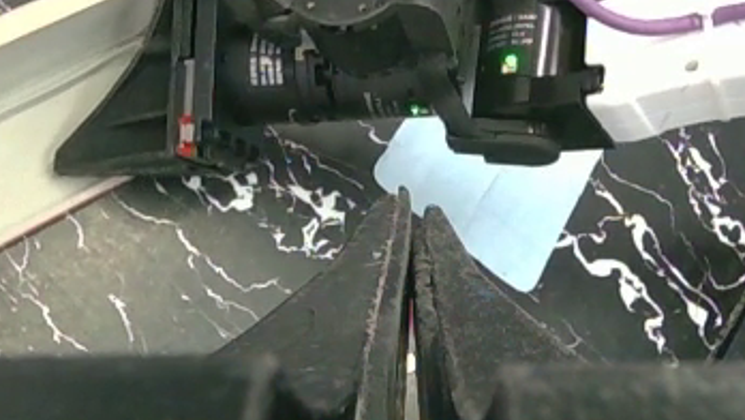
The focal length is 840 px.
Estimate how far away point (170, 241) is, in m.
0.473
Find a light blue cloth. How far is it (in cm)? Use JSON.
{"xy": [508, 213], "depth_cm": 56.9}
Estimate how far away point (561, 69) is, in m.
0.372
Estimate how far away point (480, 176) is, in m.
0.569
